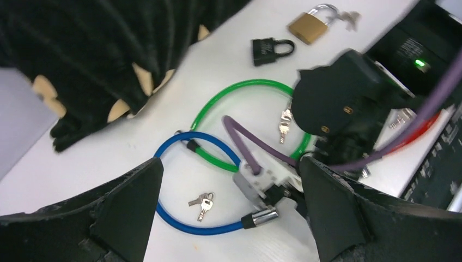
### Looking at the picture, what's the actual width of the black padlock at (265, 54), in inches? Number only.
1.9

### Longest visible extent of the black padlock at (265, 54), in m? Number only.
0.085

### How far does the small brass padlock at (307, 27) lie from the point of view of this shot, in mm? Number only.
477

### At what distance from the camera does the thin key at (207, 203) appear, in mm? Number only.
415

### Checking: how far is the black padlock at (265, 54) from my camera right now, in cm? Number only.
47.0

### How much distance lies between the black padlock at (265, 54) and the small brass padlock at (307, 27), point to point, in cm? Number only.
10.4

